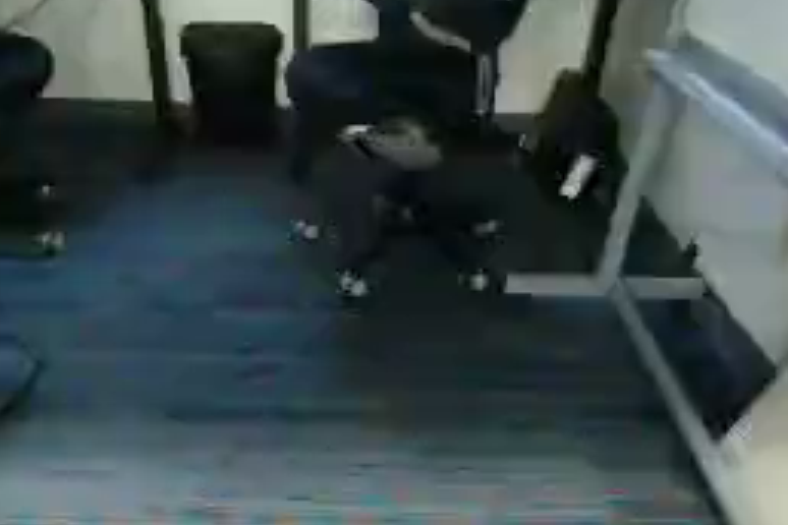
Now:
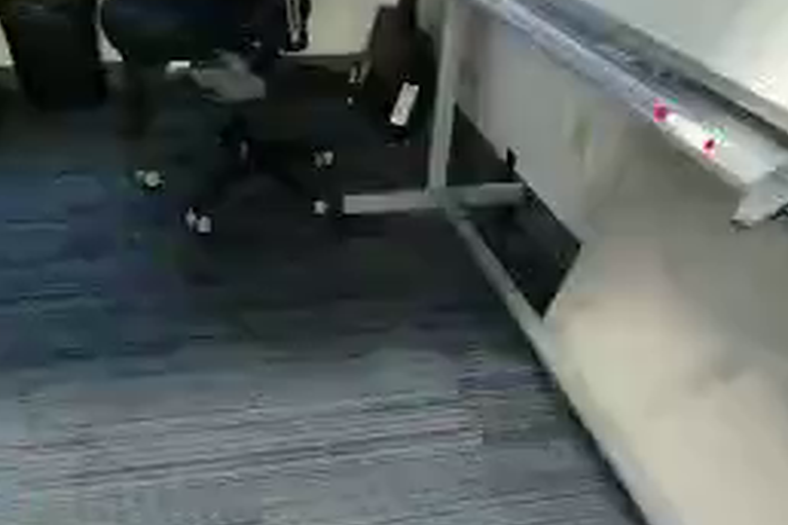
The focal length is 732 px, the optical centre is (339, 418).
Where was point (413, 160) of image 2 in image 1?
[586, 242]
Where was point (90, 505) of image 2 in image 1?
out of view
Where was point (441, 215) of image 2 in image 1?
[610, 306]
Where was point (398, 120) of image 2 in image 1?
[569, 192]
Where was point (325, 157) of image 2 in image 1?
[489, 226]
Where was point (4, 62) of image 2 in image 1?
[185, 99]
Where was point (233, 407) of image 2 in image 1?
[370, 497]
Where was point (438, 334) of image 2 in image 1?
[595, 442]
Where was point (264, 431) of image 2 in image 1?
out of view
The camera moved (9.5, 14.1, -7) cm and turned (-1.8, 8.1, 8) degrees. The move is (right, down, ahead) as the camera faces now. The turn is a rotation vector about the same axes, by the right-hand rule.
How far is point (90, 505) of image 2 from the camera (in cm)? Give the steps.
Match in image 1: out of view, so can't triangulate
Depth ≈ 133.2 cm
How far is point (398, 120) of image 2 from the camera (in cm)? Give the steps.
Match in image 1: (569, 192)
Lens distortion: small
Without the rotation = (569, 192) rotated by (1.8, -8.1, -8) degrees = (427, 152)
Shift in y = 152 - 120 = 32 px
Pixels from centre = 152 - 418 = -266 px
Depth = (focal length × move down - pixels from centre × move ahead) / shift = (732 × 14.1 - (-266) × (-7)) / 32 = (10321.2 - 1862) / 32 = 8459.2 / 32 = 264.4 cm
